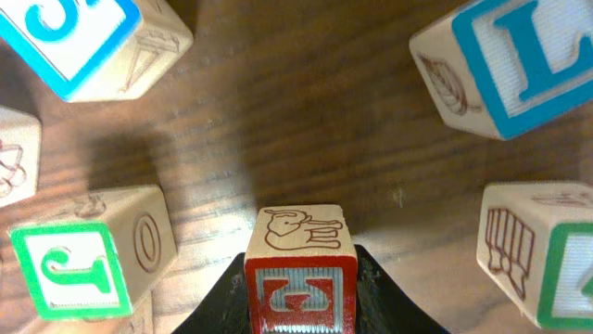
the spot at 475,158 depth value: 9.9 centimeters
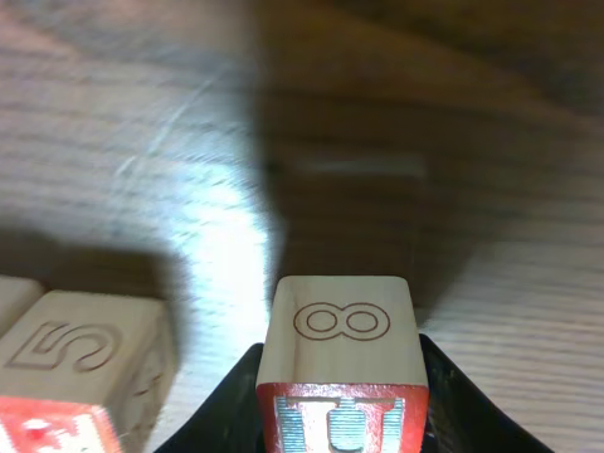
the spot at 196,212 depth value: 9.1 centimeters
